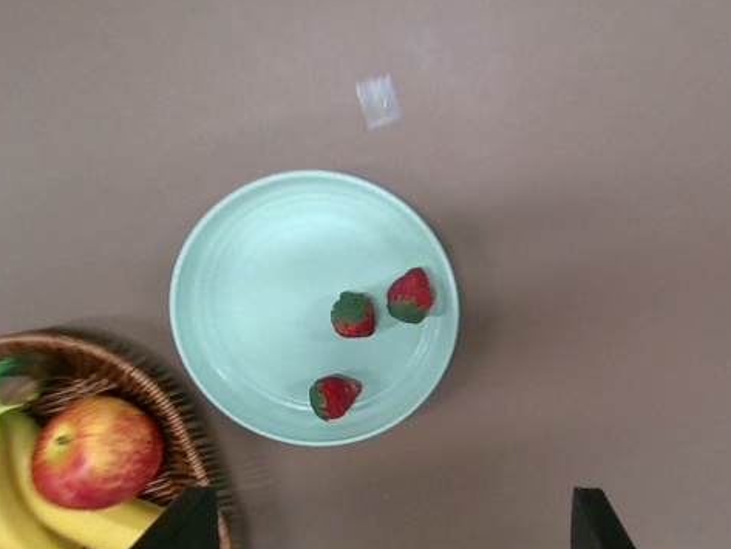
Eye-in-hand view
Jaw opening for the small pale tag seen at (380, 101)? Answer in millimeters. Around 26 mm, I'd say.
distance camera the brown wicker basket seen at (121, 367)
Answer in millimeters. Estimated at 406 mm.
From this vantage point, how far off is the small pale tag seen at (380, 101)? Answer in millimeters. I'd say 409 mm.
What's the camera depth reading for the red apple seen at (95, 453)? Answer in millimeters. It's roughly 378 mm from the lens.
